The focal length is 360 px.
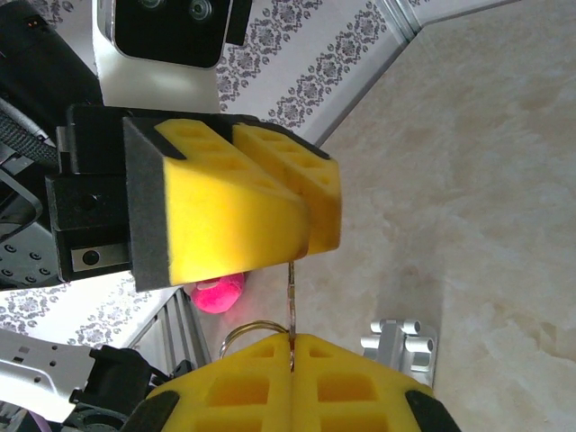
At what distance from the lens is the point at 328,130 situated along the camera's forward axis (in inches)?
29.93

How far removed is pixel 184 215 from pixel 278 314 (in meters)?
0.399

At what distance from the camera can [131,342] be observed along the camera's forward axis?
0.727 meters

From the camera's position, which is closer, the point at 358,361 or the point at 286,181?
the point at 358,361

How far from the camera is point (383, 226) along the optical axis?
43.3cm

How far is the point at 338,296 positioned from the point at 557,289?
8.31 inches

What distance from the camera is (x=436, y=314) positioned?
12.47 inches

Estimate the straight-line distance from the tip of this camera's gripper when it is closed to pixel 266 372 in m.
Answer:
0.023

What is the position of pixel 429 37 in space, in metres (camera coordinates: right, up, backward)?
(0.266, 0.343, -0.659)

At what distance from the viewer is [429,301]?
0.329m

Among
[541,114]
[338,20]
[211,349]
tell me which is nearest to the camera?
[541,114]

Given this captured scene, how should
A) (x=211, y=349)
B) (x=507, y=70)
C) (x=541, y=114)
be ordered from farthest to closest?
(x=211, y=349)
(x=507, y=70)
(x=541, y=114)

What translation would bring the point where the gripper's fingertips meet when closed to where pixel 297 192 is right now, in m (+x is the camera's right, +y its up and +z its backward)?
(0.002, 0.044, -0.015)

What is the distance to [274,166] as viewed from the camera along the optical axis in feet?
0.391

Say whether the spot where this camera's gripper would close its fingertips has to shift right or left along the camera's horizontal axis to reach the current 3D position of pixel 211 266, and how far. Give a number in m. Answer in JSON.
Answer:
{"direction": "left", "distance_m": 0.020}

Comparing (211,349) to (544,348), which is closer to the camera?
(544,348)

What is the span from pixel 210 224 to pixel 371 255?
353mm

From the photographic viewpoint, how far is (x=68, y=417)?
356mm

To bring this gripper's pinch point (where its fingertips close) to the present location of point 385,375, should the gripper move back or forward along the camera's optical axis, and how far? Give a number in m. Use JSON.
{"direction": "back", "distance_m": 0.024}

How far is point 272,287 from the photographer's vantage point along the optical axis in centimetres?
51.4

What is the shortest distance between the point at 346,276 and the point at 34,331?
0.599 metres

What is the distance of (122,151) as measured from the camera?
0.130 metres

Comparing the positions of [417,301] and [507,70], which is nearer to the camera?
[417,301]

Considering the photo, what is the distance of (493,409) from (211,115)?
0.875 feet

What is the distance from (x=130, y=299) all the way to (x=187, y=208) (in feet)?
2.297

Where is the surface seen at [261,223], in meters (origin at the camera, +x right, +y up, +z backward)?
(-0.007, -0.001, -0.089)

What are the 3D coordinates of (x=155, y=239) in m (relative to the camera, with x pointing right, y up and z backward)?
(-0.037, -0.006, -0.098)
